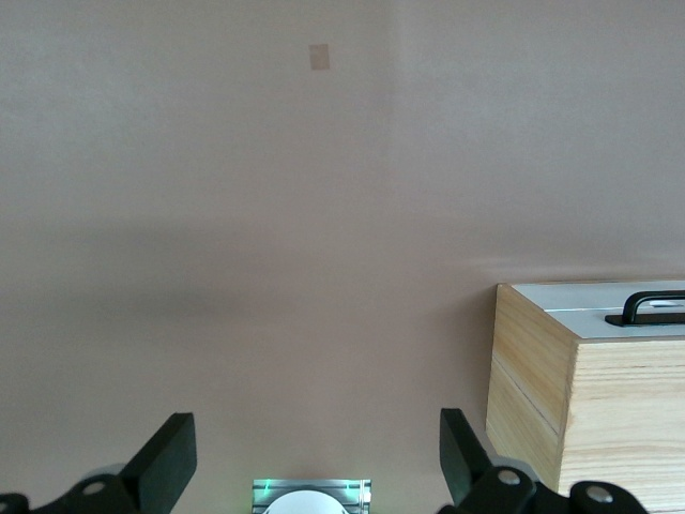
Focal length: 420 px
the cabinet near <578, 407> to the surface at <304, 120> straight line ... 0.462m
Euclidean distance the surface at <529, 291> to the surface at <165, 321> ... 0.518m
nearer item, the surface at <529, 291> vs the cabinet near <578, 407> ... the cabinet near <578, 407>
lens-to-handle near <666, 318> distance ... 0.449m
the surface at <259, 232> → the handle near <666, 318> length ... 0.496m
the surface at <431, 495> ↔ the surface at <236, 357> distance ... 0.411m
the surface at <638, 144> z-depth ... 0.561m
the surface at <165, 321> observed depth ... 0.602m
